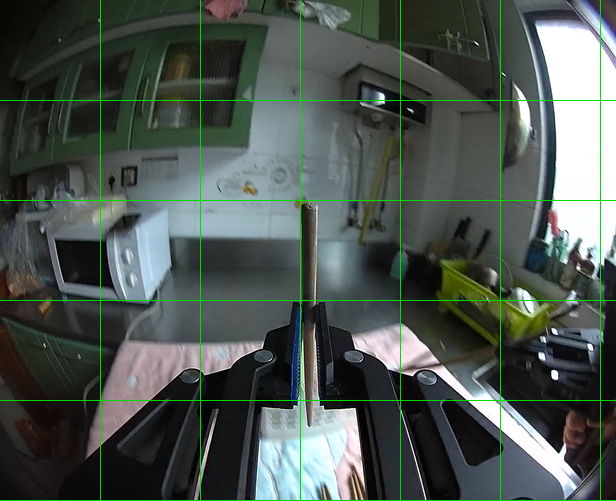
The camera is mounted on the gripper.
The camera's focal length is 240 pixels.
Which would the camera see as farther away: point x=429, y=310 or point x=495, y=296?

Point x=429, y=310.

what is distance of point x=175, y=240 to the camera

About 36 inches.

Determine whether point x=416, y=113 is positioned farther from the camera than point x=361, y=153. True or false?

False.

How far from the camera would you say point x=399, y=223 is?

About 47 inches.

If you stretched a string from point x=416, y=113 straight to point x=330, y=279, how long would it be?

About 32 inches.

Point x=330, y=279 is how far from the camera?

About 39 inches.

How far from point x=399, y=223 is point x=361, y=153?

About 16 inches.

